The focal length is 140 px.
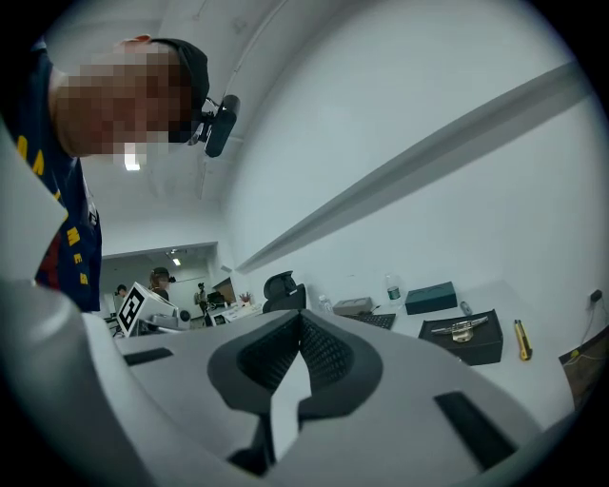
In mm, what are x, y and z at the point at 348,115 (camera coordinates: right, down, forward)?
(265, -719, 660)

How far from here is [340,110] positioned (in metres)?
0.690

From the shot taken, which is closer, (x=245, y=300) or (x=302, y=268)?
(x=302, y=268)

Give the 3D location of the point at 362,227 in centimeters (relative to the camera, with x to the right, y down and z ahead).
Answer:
(37.6, -7.8, 87.7)

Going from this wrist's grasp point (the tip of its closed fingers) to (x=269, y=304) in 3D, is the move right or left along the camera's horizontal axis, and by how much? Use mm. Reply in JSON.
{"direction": "left", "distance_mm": 214}

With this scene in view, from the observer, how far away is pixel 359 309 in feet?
2.657

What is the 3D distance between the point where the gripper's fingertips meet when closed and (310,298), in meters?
1.311

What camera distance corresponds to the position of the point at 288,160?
1.087 metres

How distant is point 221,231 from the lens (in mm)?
2822

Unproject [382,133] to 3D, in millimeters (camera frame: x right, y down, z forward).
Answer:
(387, -521, 560)

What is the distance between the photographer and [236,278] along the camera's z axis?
8.888 feet

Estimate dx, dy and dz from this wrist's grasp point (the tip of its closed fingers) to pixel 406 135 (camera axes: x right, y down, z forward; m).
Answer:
(0.473, -0.523, 0.374)

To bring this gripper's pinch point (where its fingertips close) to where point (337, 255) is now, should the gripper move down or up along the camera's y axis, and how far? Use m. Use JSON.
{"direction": "down", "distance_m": 0.060}

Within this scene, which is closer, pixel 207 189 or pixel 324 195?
pixel 324 195

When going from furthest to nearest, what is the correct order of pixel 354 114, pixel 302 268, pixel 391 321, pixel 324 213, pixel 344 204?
pixel 302 268 > pixel 324 213 > pixel 344 204 > pixel 354 114 > pixel 391 321

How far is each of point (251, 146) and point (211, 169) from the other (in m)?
1.042

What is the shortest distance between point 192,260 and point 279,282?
192.40 inches

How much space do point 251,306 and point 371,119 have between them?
8.652ft

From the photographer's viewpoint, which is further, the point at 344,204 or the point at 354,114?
the point at 344,204

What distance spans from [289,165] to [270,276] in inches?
53.42

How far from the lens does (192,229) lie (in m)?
2.432

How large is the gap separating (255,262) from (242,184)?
1.183 metres

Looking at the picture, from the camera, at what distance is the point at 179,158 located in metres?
1.629

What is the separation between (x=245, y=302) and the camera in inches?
92.64

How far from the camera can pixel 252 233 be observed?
69.22 inches

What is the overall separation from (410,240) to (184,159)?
2.908 m

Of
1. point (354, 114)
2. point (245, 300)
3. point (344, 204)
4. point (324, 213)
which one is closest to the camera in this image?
point (354, 114)
